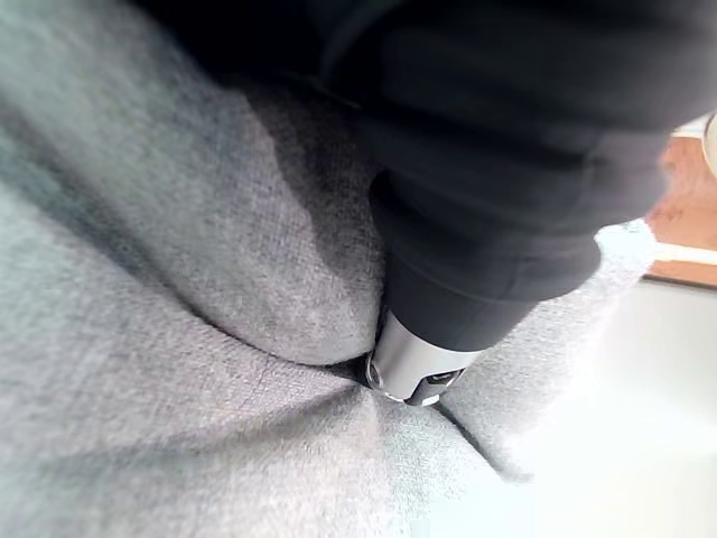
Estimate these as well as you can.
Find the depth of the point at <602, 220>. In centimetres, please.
7.7
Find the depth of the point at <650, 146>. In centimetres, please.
6.1
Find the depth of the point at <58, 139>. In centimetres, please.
8.2
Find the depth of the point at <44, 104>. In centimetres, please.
7.8
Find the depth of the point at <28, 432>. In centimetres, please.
8.9
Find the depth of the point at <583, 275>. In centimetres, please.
9.2
